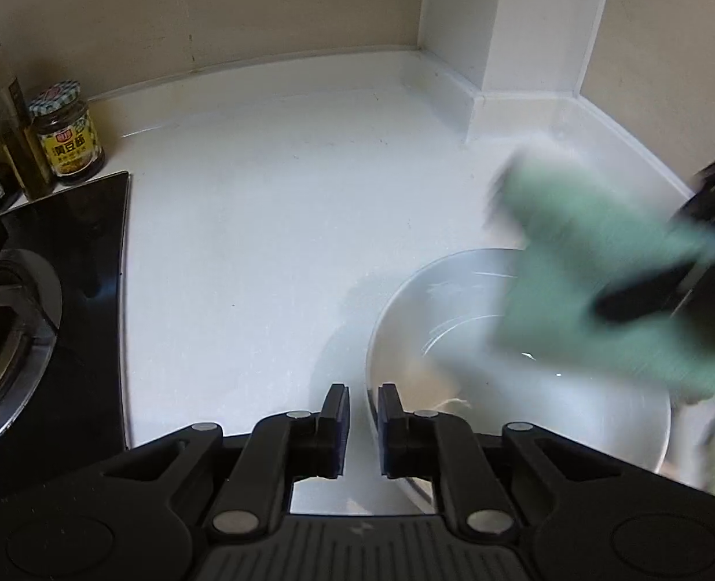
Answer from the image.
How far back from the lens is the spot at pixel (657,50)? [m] Roughly 0.308 m.
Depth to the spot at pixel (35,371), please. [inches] Roughly 7.9 in.
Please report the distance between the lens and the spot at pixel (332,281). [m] Roughly 0.262 m.
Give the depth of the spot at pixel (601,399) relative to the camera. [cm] Roughly 18.6 cm.
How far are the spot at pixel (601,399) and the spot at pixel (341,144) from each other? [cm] Roughly 28.6 cm.
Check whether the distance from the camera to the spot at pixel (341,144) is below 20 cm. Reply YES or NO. NO.
